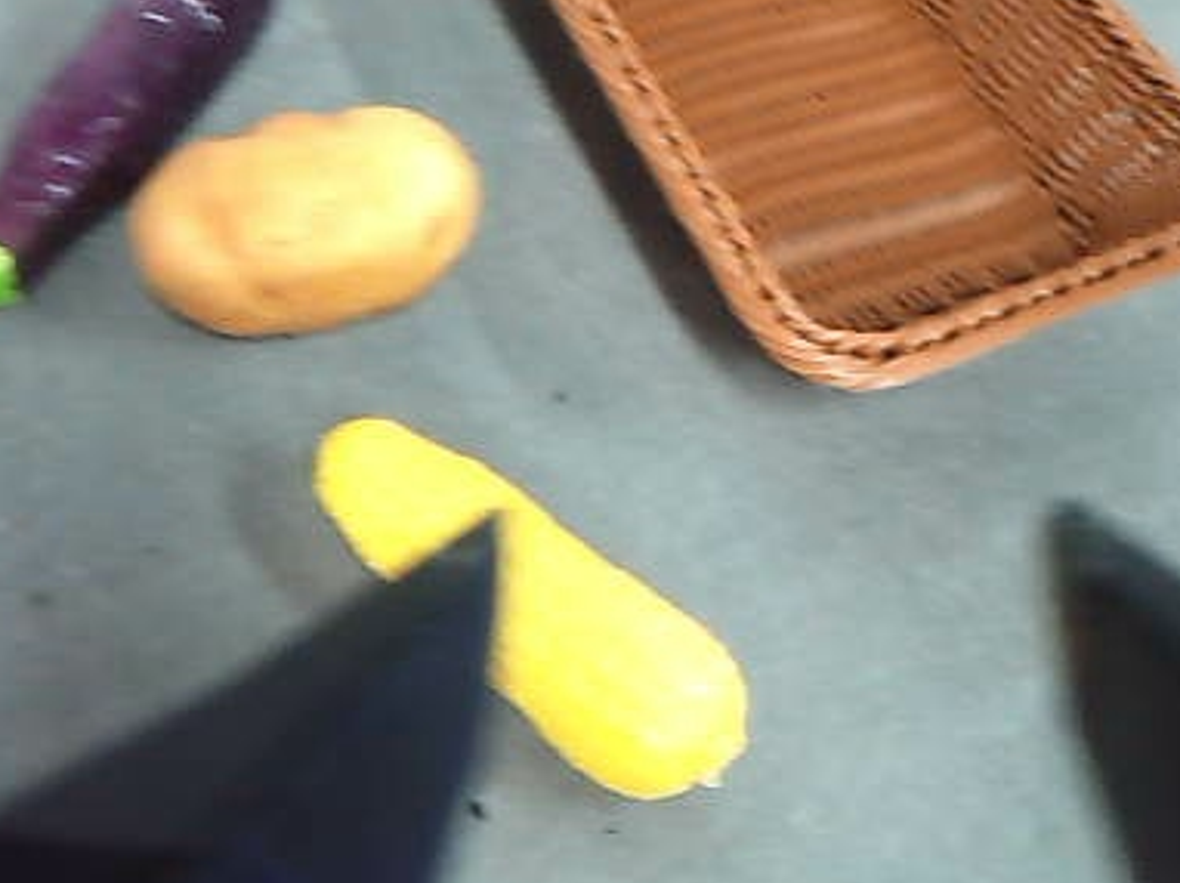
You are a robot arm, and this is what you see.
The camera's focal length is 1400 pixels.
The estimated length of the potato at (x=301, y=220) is 10 centimeters.
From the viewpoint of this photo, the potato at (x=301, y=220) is 38 centimeters away.
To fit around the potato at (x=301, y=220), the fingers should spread 6 centimeters.
